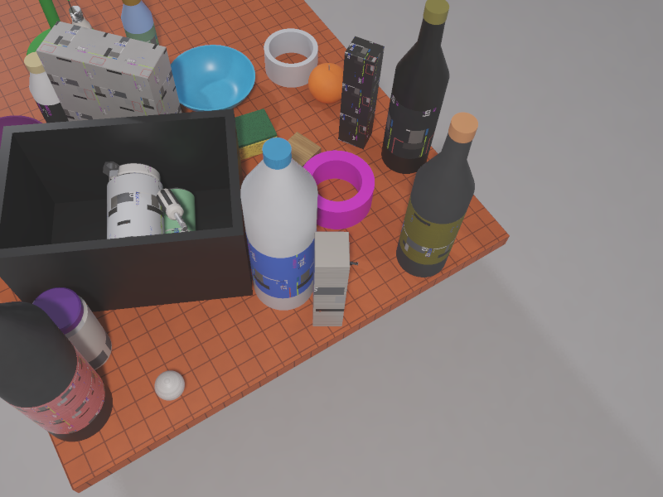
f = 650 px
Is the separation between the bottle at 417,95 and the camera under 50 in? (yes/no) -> yes
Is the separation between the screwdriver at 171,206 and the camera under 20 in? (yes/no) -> no
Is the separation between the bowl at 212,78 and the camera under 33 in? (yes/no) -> no
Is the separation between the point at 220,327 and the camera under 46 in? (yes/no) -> yes
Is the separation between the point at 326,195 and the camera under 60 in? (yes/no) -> yes
